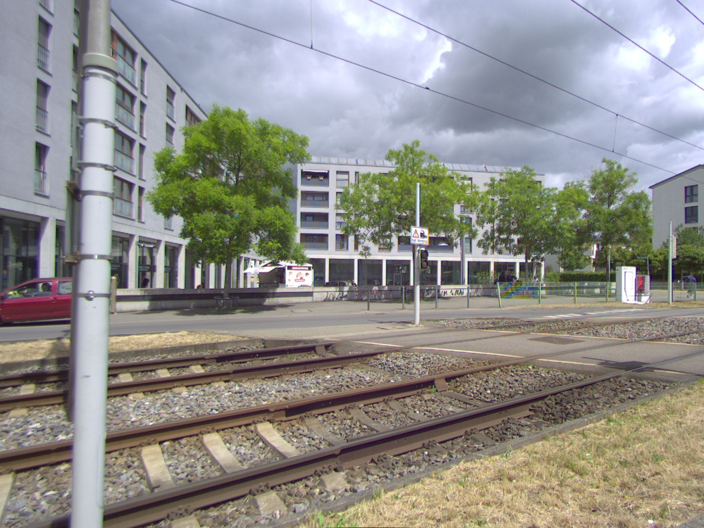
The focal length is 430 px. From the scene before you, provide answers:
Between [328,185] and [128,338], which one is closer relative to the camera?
[128,338]

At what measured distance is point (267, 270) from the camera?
33967mm

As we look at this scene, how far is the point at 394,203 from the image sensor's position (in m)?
21.5

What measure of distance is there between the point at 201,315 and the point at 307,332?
653 cm

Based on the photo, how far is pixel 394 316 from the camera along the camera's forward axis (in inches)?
565

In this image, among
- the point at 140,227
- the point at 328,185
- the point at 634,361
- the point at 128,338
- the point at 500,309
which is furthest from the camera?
the point at 328,185

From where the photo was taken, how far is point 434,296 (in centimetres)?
2224

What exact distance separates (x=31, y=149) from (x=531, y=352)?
22.6 meters

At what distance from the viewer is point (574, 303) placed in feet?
62.4

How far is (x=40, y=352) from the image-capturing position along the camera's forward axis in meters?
8.32

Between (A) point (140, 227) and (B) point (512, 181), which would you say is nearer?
(B) point (512, 181)

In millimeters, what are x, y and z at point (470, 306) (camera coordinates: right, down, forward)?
(5056, 1728, 18193)

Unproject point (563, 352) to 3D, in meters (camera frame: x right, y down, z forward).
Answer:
(3.82, 1.53, 7.62)

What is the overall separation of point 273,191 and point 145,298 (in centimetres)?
762

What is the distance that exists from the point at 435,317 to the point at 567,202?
14.9 m

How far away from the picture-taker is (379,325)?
1204cm

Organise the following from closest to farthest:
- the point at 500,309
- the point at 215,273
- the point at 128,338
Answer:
the point at 128,338, the point at 500,309, the point at 215,273

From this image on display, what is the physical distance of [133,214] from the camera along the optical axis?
29348 mm

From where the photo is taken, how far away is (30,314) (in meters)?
13.6

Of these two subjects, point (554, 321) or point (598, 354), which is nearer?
point (598, 354)

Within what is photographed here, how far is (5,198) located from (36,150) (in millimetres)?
3478

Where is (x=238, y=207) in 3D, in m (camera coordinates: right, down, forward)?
(-3.94, -1.91, 15.37)

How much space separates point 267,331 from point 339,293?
38.5 ft
